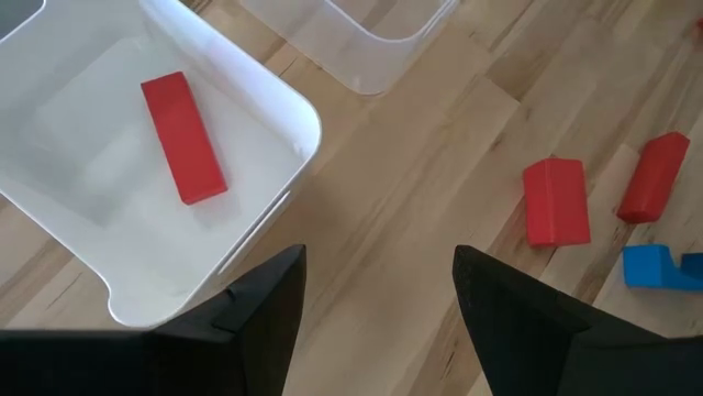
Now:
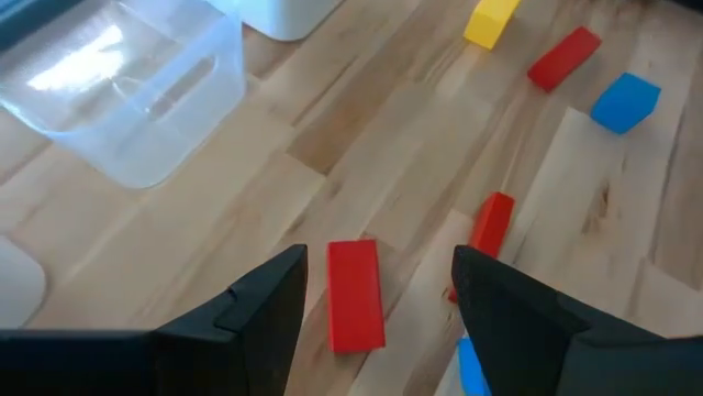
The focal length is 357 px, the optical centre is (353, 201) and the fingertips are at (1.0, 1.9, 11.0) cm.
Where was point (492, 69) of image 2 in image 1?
[666, 15]
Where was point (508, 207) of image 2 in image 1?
[683, 146]
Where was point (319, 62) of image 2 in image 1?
out of view
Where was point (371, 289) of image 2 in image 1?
[582, 199]
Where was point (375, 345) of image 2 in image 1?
[576, 242]
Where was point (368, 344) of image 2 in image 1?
[570, 240]
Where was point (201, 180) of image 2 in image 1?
[416, 94]
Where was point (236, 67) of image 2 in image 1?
out of view
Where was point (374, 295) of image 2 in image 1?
[584, 203]
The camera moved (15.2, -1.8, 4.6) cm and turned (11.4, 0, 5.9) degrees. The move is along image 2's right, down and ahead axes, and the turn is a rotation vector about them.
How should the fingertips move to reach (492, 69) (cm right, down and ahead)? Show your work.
In image 1: (666, 15)
Lens distortion: small
With the camera's turn undone = (666, 15) rotated by (-11.4, 0, -5.9) degrees = (624, 70)
Disparity in x = 624 - 492 = 132 px
Pixels from centre = 624 - 353 = 271 px
Depth = (focal length · move right - pixels from centre · move ahead) / disparity = (357 · 15.2 - 271 · 4.6) / 132 = (5426.4 - 1246.6) / 132 = 4179.8 / 132 = 31.7 cm
Right of the camera = (x - centre x) · depth / focal length = (492 - 353) · 31.7 / 357 = 12.3 cm
Down from the camera = (y - centre y) · depth / focal length = (69 - 201) · 31.7 / 357 = -11.7 cm
Offset = (right, down, depth) - fingertips = (12.3, -11.7, 31.7) - (1.0, 1.9, 11.0) = (11.3, -13.6, 20.7) cm
Between the fingers? no
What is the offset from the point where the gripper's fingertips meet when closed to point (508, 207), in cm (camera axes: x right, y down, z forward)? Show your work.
In image 1: (683, 146)
Lens distortion: small
With the camera's turn undone = (683, 146) rotated by (-11.4, 0, -5.9) degrees = (673, 184)
Disparity in x = 673 - 508 = 165 px
Pixels from centre = 673 - 353 = 320 px
Depth = (focal length · move right - pixels from centre · move ahead) / disparity = (357 · 15.2 - 320 · 4.6) / 165 = (5426.4 - 1472) / 165 = 3954.4 / 165 = 24.0 cm
Right of the camera = (x - centre x) · depth / focal length = (508 - 353) · 24.0 / 357 = 10.4 cm
Down from the camera = (y - centre y) · depth / focal length = (207 - 201) · 24.0 / 357 = 0.4 cm
Offset = (right, down, depth) - fingertips = (10.4, 0.4, 24.0) - (1.0, 1.9, 11.0) = (9.4, -1.5, 13.0) cm
Between the fingers? no
